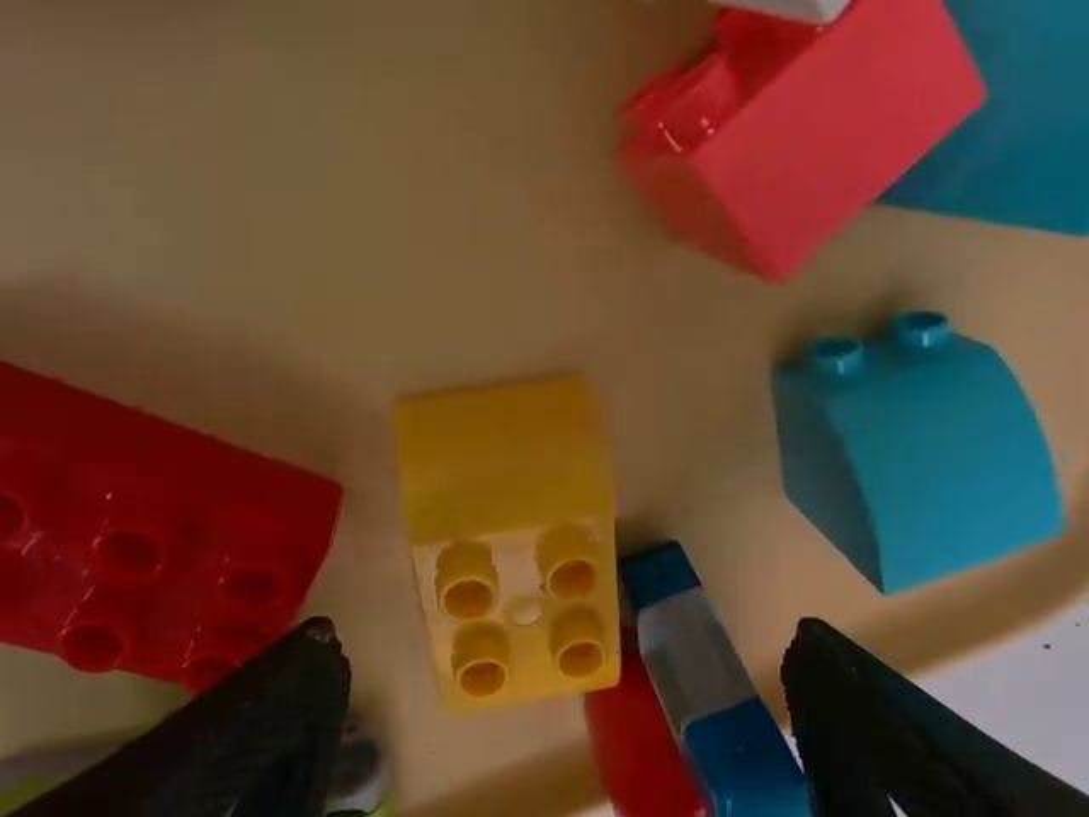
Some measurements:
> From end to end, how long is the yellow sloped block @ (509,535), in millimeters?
53 millimeters
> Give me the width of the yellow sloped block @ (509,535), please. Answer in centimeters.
3.1 centimeters
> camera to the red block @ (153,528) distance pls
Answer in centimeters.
9.2 centimeters
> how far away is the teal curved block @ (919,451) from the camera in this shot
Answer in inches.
4.1 inches
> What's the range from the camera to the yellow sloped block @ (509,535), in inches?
3.9 inches
